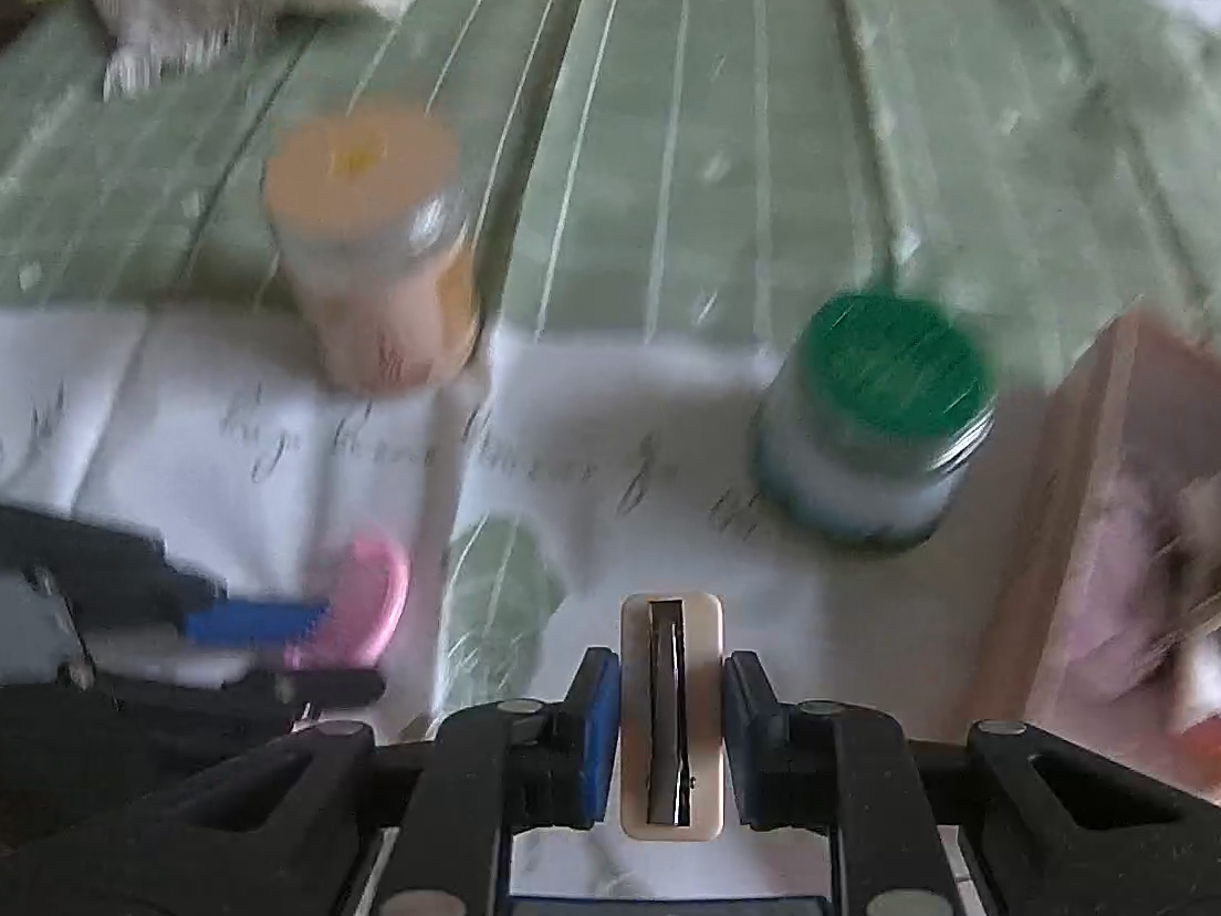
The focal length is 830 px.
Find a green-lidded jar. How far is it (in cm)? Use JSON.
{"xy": [873, 424], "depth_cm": 26.0}
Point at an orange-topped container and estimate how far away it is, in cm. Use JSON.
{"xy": [368, 215], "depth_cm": 25.8}
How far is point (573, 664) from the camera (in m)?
0.29
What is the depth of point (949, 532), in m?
0.32
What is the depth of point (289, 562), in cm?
29.7
